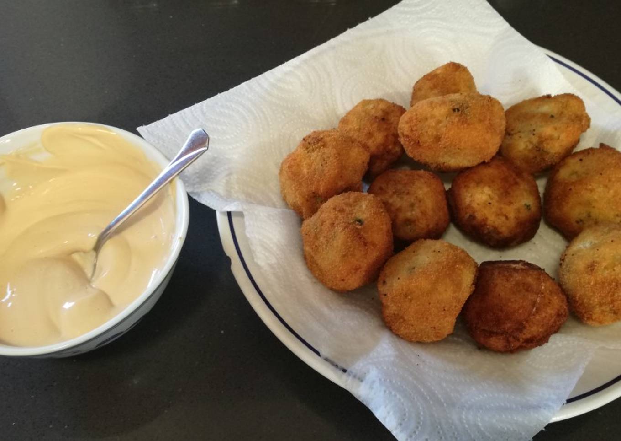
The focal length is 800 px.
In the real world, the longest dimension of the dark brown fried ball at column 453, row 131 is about 6cm.
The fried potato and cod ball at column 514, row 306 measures 5cm across.
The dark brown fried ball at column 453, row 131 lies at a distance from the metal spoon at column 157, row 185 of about 16cm.
